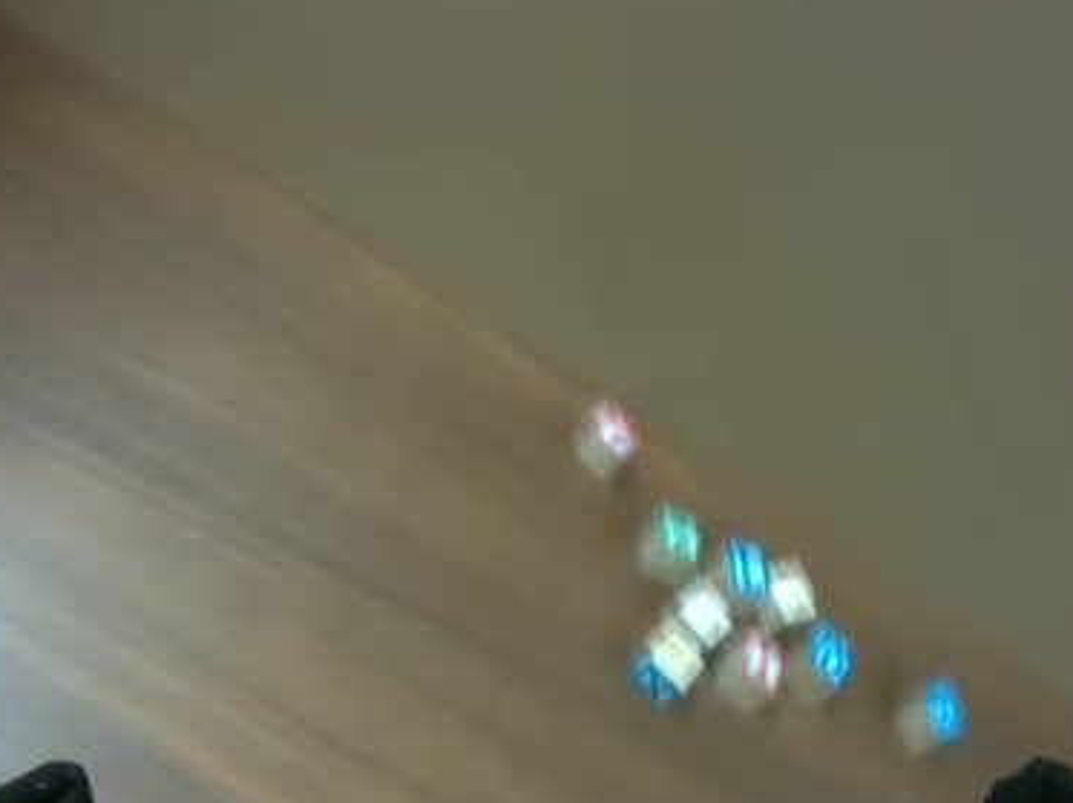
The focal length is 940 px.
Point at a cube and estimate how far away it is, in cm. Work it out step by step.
Position in the image: (933, 709)
Opposite edges: (898, 731), (962, 699)
Span in the image = √((962 - 898)² + (731 - 699)²) = 72 px
True span ≈ 5.0 cm
Depth = focal length · true span / span in the image = 940 · 5.0 / 72 = 65.3 cm
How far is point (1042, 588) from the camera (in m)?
0.68
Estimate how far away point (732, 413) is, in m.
0.68
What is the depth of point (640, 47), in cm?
52.0
